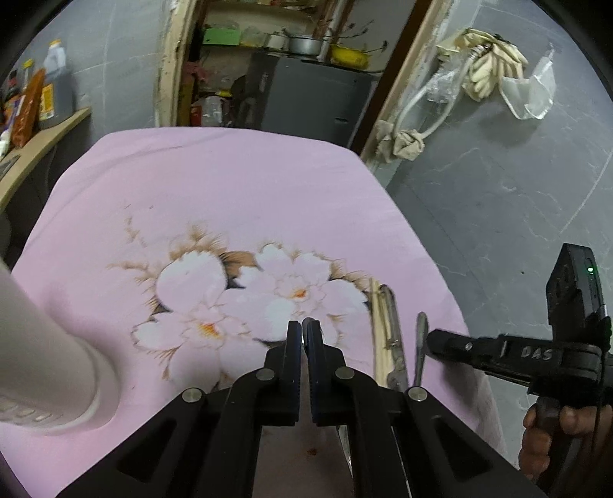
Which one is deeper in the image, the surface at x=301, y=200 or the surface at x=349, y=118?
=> the surface at x=349, y=118
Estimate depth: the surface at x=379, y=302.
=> 0.193 m
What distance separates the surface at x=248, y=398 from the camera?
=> 0.065 m
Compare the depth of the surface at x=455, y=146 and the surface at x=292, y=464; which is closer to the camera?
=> the surface at x=292, y=464
